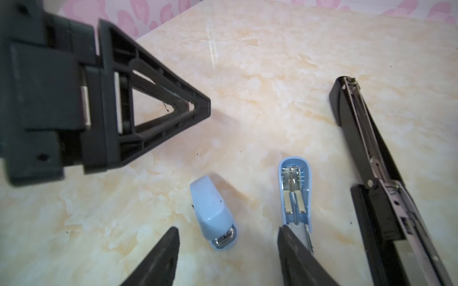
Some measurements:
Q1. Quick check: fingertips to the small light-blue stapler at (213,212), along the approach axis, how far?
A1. 0.020 m

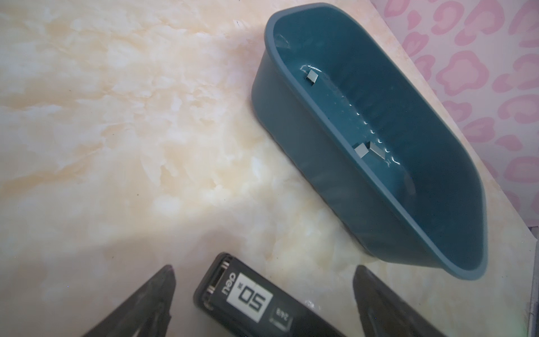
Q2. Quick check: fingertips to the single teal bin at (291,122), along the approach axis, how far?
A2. 0.084 m

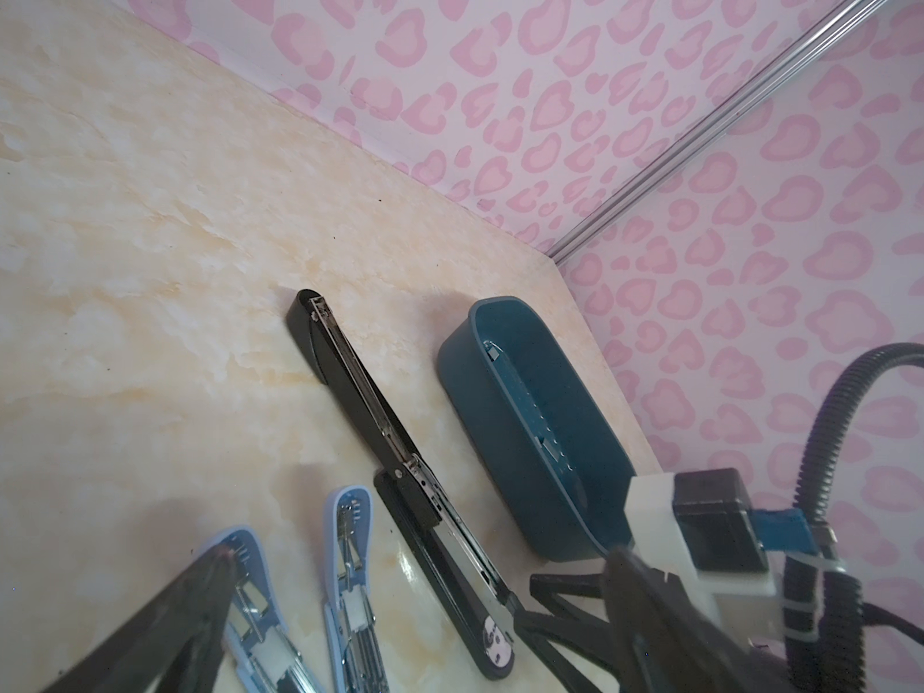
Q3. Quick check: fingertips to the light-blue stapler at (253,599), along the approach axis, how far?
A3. 0.052 m

